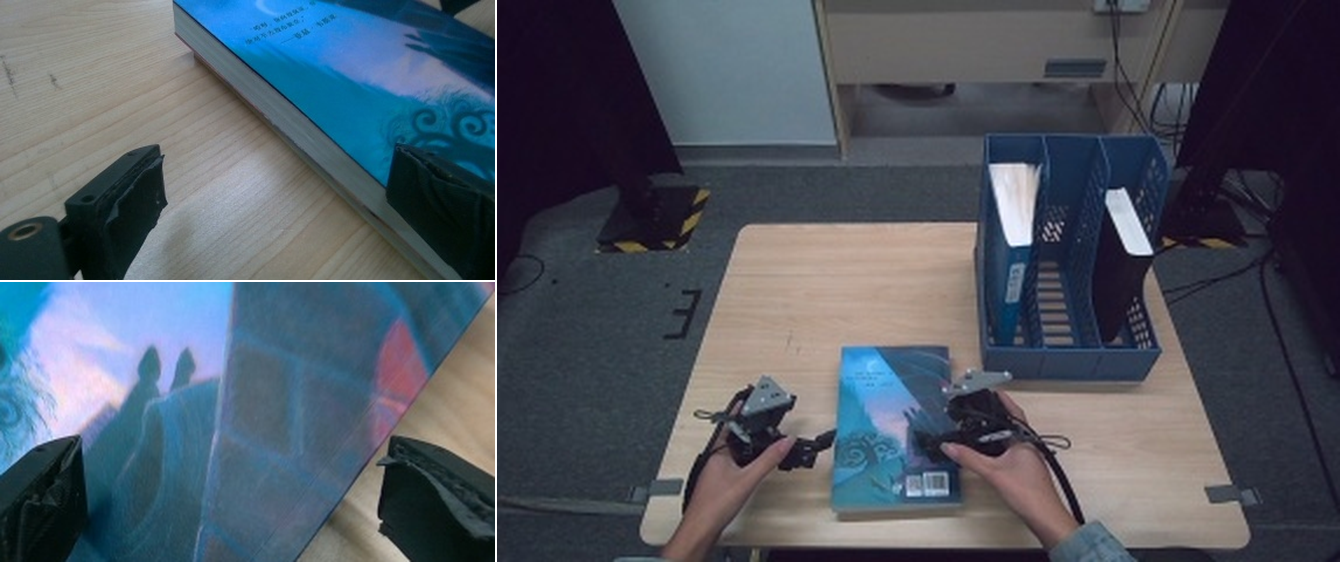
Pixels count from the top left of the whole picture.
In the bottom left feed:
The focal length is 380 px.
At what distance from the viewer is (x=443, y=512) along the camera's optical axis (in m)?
0.074

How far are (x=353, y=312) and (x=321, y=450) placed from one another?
0.053 meters

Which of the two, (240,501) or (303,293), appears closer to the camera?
(240,501)

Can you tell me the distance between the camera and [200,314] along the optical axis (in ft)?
0.376

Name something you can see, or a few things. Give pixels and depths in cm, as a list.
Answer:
- cover [181,352]: 10.8 cm

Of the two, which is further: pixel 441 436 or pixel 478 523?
pixel 441 436

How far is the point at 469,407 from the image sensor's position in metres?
0.148

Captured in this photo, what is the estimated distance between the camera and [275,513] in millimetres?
94

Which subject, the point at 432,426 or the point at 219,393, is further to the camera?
the point at 432,426

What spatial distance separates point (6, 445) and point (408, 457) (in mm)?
105

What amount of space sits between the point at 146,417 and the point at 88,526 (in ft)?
0.103

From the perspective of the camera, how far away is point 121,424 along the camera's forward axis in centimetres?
9.9

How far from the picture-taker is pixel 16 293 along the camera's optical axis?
0.413 ft

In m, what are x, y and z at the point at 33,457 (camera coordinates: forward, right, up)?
(0.073, -0.044, -0.007)

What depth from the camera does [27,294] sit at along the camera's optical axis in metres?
0.125

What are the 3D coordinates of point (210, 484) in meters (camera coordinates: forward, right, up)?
(0.089, -0.009, -0.015)

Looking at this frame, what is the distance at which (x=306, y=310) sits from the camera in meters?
0.126
